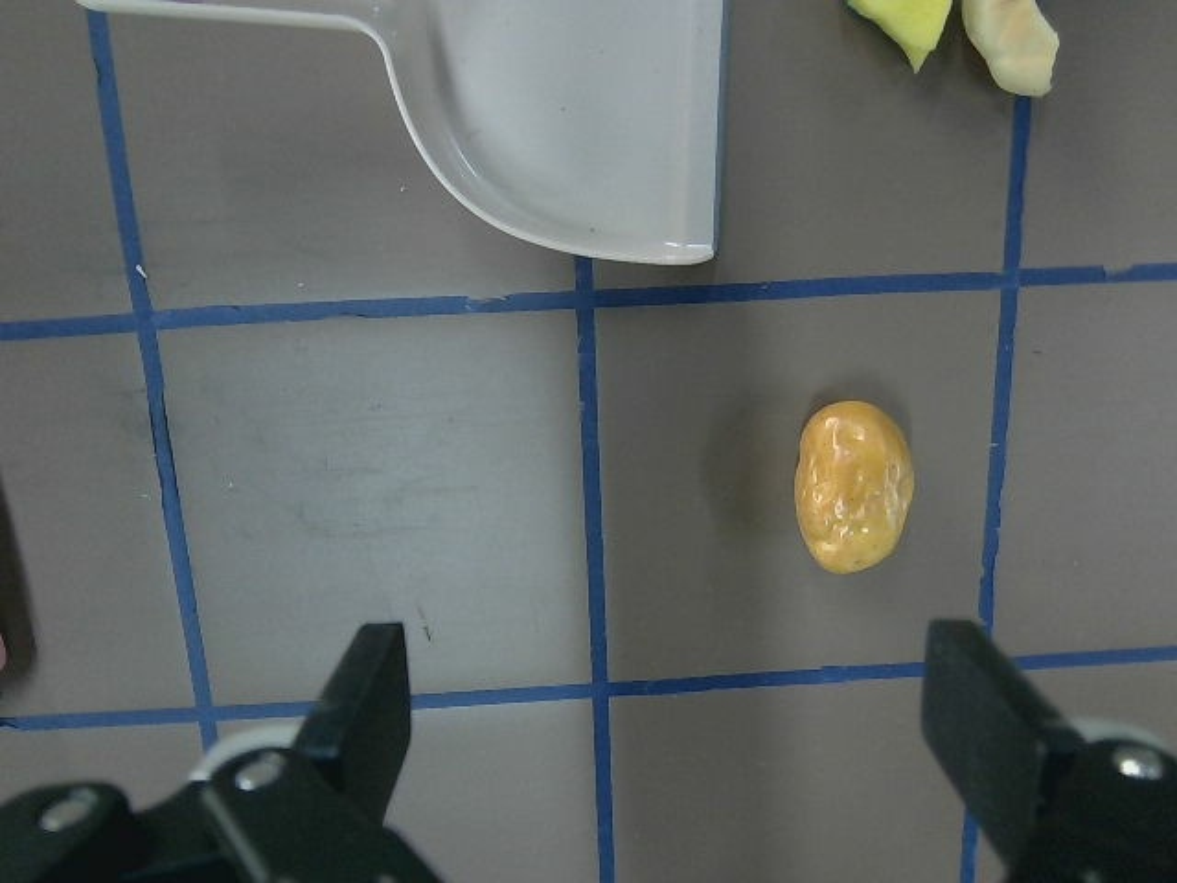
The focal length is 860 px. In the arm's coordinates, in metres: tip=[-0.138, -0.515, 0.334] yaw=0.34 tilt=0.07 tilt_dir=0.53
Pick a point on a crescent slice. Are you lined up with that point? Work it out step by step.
Crescent slice: at (1016, 41)
Going straight down, the gripper lands at: (598, 393)
Error right in the image ≈ 0.213 m
Error up in the image ≈ 0.179 m
Image right, in the arm's axes = (cos(yaw), sin(yaw)) = (cos(0.34), sin(0.34)) = (0.943, 0.333)
Image up, in the arm's axes = (-sin(yaw), cos(yaw)) = (-0.333, 0.943)
Move = error right · image right + error up · image up = 0.213 · (0.943, 0.333) + 0.179 · (-0.333, 0.943) = (0.141, 0.240) m
Goal = tip + move = (-0.138, -0.515) + (0.141, 0.240) = (0.003, -0.275) m
Length of the move = √(0.141² + 0.240²) = 0.278 m
Lined up (within 0.02 m)? 0.278 ≥ 0.02, so no
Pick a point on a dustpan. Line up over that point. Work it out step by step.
Dustpan: at (552, 129)
Going straight down, the gripper lands at: (598, 393)
Error right in the image ≈ -0.022 m
Error up in the image ≈ 0.141 m
Image right, in the arm's axes = (cos(yaw), sin(yaw)) = (cos(0.34), sin(0.34)) = (0.943, 0.333)
Image up, in the arm's axes = (-sin(yaw), cos(yaw)) = (-0.333, 0.943)
Move = error right · image right + error up · image up = -0.022 · (0.943, 0.333) + 0.141 · (-0.333, 0.943) = (-0.068, 0.126) m
Goal = tip + move = (-0.138, -0.515) + (-0.068, 0.126) = (-0.206, -0.389) m
Length of the move = √((-0.068)² + 0.126²) = 0.143 m
Lined up before moving (within 0.02 m)? 0.143 ≥ 0.02, so no
